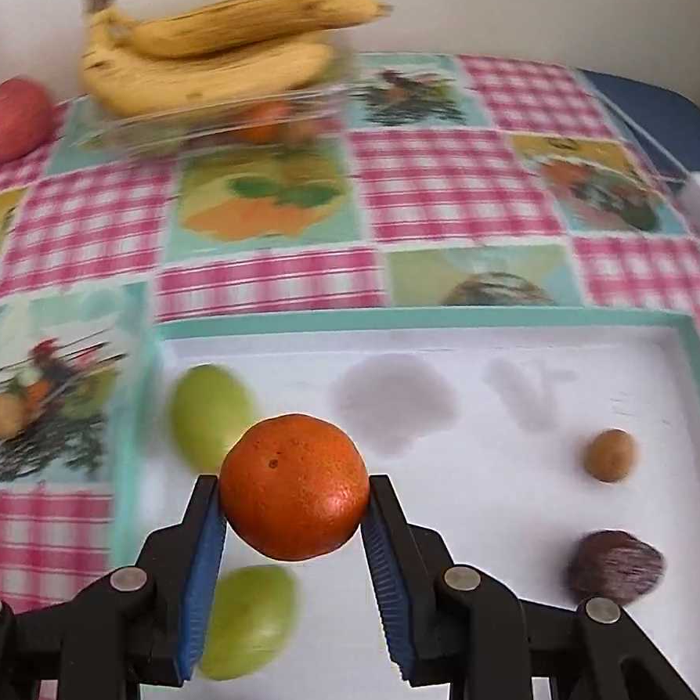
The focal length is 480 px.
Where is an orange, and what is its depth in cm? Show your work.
Location: (292, 479)
Edges: (240, 440), (351, 535)
Apparent span = sqrt((351 - 240)**2 + (535 - 440)**2) = 146 px
Physical span ~ 3.3 cm
Depth = focal length * physical span / apparent span = 480 * 3.3 / 146 = 10.8 cm
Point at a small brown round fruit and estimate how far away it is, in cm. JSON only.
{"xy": [610, 458], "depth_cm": 17.6}
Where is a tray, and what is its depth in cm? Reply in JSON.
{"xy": [506, 395], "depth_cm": 21.4}
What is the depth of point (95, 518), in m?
0.207
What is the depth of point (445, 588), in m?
0.074
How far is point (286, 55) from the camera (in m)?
0.260
